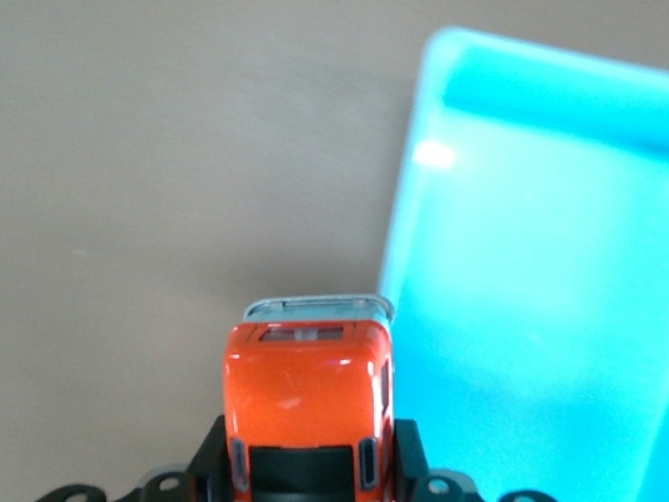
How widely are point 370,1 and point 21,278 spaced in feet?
1.037

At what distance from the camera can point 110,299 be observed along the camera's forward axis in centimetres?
35.6

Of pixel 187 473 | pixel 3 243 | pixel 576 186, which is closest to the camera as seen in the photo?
pixel 187 473

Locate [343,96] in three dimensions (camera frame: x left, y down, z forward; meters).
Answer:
(-0.006, -0.106, 0.334)

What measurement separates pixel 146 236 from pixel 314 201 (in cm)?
12.3

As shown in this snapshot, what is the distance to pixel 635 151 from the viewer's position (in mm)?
322

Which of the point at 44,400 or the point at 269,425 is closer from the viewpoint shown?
the point at 269,425

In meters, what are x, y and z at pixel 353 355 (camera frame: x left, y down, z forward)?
(-0.005, 0.027, 0.125)

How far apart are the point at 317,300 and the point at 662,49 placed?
1.034ft

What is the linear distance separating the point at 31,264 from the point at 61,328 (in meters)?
0.051

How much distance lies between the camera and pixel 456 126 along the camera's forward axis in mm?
330

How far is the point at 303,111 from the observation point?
0.336m

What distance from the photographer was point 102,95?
342 mm

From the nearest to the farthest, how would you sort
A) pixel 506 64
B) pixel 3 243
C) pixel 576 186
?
1. pixel 506 64
2. pixel 576 186
3. pixel 3 243

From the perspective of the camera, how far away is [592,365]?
342 millimetres

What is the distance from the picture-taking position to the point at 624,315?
0.337 meters

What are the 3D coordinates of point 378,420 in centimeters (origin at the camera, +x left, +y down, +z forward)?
(-1.2, 4.5, 12.6)

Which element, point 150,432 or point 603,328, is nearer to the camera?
point 603,328

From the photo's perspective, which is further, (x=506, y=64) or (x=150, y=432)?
(x=150, y=432)

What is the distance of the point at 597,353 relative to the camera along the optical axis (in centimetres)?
34.1

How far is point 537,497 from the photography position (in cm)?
10.3

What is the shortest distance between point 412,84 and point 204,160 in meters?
0.153

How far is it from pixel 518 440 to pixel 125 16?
411mm
